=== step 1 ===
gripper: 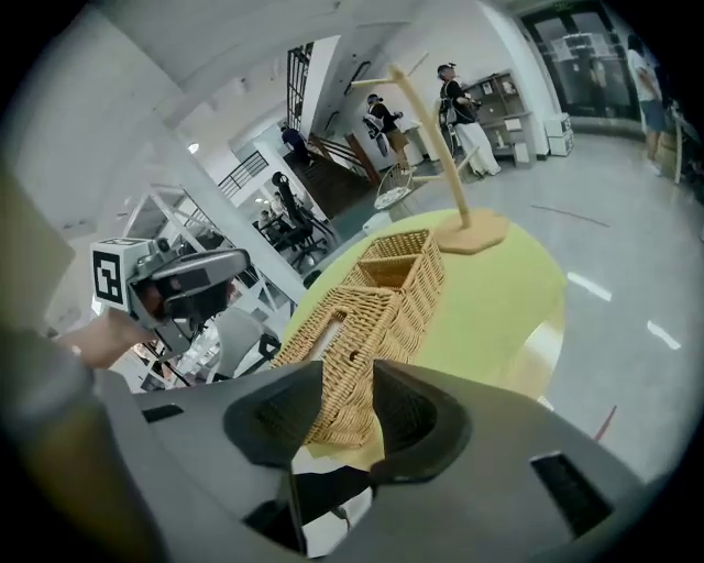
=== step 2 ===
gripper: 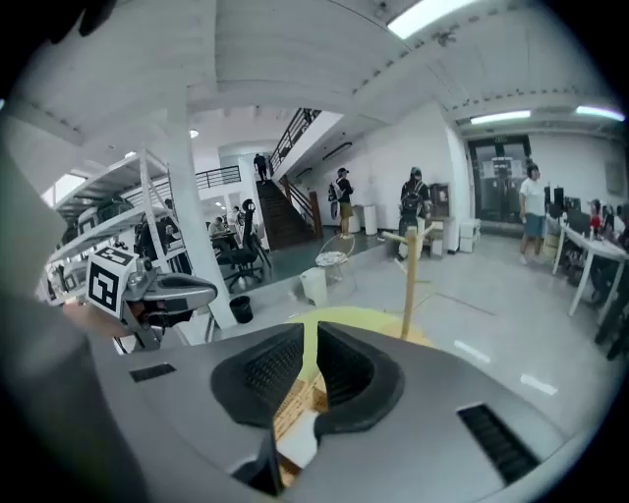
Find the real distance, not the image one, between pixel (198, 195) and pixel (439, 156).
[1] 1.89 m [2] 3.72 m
[2] 3.72 m
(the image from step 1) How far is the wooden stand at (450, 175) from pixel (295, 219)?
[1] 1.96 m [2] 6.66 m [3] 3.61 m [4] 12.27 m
[1] 1.96 m
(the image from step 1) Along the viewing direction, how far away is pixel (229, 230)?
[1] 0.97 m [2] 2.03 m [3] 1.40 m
[3] 1.40 m
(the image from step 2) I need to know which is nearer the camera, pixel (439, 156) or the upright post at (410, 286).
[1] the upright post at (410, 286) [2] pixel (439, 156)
[1] the upright post at (410, 286)
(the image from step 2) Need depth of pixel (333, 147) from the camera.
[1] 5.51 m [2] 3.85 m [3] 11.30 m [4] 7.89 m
[2] 3.85 m
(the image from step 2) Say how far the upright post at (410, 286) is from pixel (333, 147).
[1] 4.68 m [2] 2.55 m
[1] 4.68 m
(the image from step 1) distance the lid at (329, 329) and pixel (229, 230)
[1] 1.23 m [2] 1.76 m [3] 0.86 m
[2] 1.76 m
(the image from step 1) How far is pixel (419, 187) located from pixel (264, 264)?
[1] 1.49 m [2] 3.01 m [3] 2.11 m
[3] 2.11 m
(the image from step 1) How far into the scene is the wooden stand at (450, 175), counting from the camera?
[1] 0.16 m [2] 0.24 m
[2] 0.24 m
